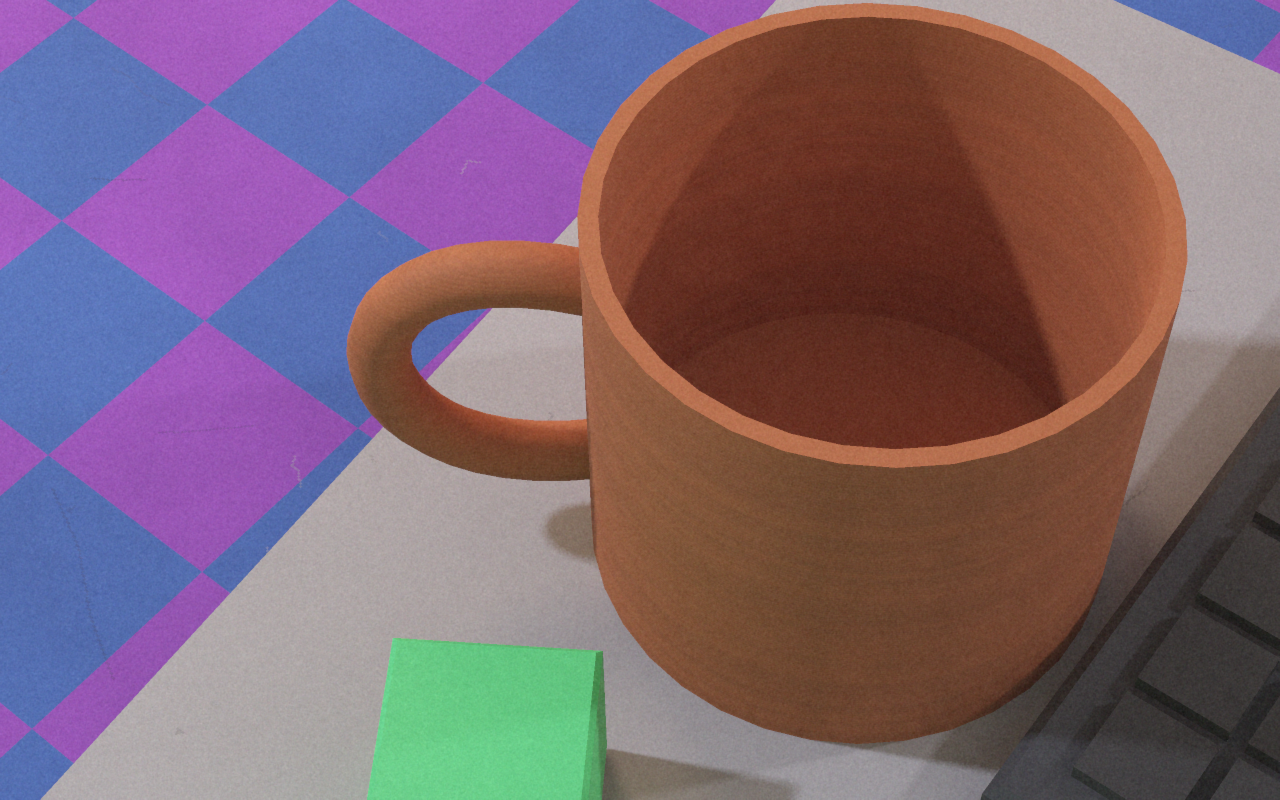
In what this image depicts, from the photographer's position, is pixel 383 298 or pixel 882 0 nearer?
pixel 383 298

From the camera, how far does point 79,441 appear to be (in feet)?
1.344

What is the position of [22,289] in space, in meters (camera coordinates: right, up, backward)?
(-0.113, 0.020, -0.430)

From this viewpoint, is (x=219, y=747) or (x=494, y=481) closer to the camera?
(x=219, y=747)

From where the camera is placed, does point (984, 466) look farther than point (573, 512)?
No

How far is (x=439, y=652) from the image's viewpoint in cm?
34.7

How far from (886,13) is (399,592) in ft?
0.405

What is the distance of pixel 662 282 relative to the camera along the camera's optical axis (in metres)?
0.389

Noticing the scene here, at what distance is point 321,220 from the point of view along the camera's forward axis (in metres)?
0.439

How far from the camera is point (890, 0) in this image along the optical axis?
1.547ft

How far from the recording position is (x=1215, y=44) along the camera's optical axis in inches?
18.27

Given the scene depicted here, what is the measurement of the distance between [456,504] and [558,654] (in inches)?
2.38

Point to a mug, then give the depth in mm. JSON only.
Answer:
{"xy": [840, 310], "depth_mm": 419}

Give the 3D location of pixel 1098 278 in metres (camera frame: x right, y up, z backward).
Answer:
(0.072, 0.019, -0.371)

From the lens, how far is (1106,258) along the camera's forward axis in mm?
366

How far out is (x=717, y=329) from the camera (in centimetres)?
41.3

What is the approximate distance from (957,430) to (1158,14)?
0.116 metres

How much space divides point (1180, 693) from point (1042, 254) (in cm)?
7.5
